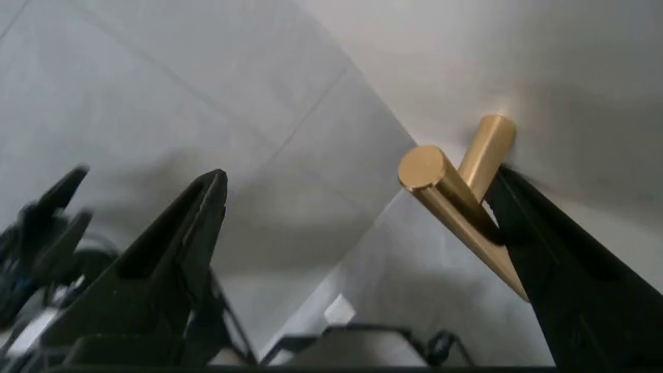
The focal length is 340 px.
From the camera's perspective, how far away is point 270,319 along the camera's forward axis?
956 millimetres

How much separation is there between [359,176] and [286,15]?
39.7 cm

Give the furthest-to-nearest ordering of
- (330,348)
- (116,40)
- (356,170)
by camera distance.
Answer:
(356,170), (330,348), (116,40)

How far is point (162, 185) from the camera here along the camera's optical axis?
0.60 meters

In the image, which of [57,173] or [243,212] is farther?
[243,212]

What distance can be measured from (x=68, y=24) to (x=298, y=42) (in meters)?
0.31

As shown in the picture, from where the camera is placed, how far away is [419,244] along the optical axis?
83.7 centimetres

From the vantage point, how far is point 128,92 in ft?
1.61

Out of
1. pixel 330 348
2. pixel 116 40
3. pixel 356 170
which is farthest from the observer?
pixel 356 170

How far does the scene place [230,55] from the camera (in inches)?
20.74

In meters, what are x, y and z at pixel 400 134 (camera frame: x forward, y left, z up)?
(0.798, -0.162, 0.124)

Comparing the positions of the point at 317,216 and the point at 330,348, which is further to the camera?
the point at 317,216

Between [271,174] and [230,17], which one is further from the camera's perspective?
[271,174]

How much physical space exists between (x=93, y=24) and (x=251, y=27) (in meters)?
0.21

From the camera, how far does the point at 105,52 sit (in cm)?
45.4

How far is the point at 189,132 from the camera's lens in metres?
0.56

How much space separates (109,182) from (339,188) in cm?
45.6

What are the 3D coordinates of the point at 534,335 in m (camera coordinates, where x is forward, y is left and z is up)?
(0.633, -0.380, -0.278)

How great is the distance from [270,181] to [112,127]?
0.953 ft

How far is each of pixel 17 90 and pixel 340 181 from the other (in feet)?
1.86

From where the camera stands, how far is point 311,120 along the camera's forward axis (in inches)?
26.05

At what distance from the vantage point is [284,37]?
0.55 m

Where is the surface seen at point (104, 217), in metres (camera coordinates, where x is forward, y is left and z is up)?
(0.580, 0.392, -0.052)
